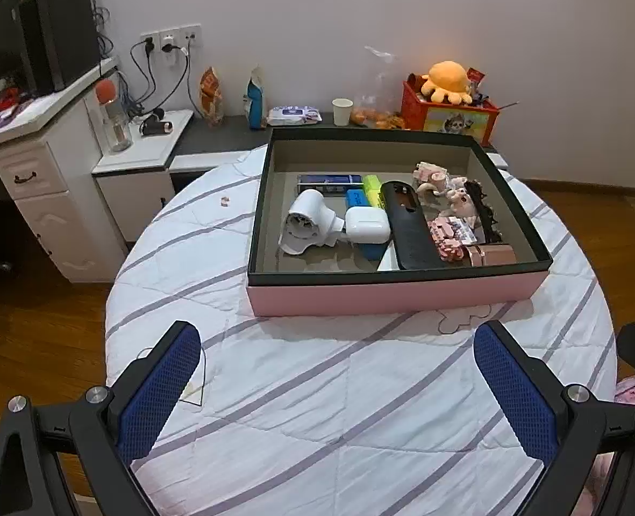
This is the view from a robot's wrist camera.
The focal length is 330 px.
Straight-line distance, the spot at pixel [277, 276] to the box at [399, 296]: 103 mm.
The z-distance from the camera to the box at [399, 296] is 274 mm.
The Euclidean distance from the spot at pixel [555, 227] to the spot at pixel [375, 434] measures 356 mm.
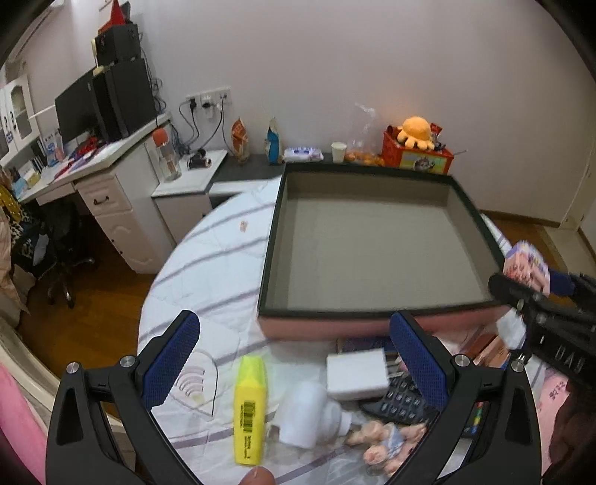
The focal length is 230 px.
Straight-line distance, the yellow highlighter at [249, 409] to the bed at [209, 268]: 169 mm.
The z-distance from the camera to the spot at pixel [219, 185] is 960 mm.
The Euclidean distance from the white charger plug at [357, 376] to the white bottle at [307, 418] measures 54 mm.
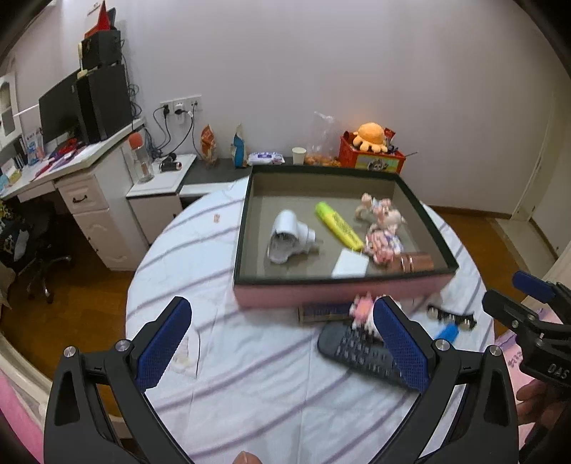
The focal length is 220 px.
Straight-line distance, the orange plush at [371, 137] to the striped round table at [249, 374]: 1105 mm.
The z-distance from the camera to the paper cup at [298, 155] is 1093 mm.
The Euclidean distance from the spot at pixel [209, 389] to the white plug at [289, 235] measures 200 mm.
